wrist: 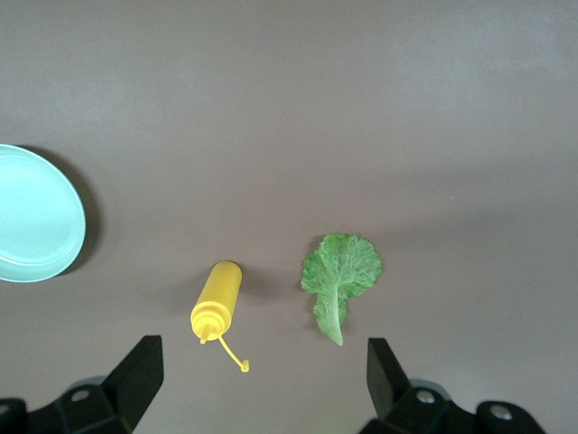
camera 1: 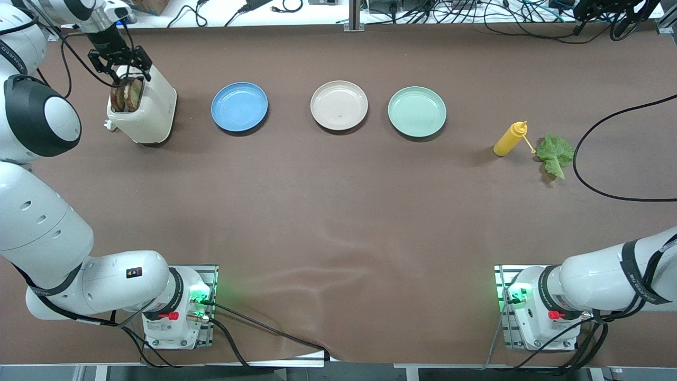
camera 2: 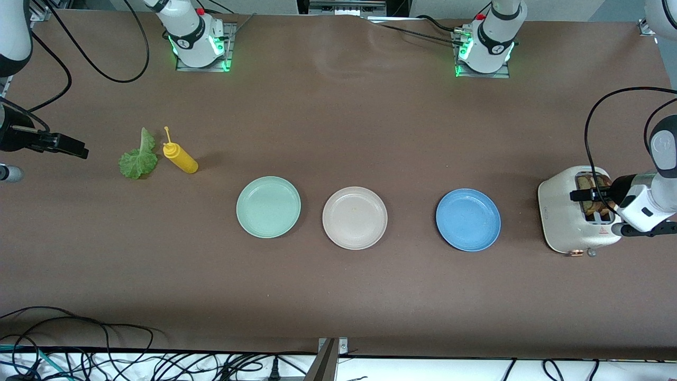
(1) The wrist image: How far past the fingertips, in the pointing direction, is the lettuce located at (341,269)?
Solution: 35.4 centimeters
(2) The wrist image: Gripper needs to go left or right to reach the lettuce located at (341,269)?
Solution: Right
